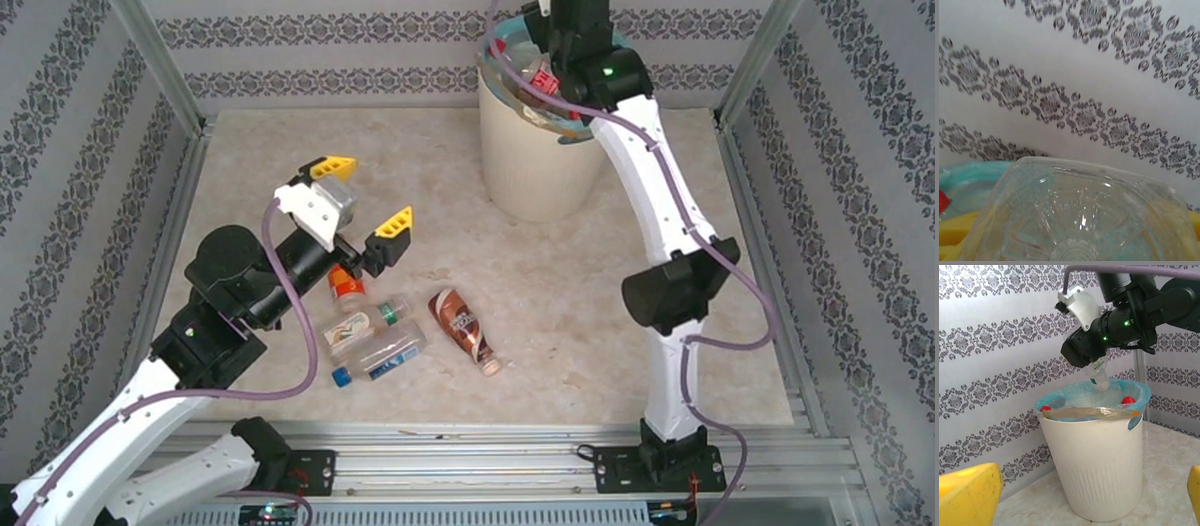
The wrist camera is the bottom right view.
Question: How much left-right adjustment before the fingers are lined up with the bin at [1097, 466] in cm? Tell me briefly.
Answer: Probably 0.5 centimeters to the right.

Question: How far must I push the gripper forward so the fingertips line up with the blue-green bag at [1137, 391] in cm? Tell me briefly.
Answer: 41.1 centimeters.

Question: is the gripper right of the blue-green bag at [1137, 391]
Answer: No.

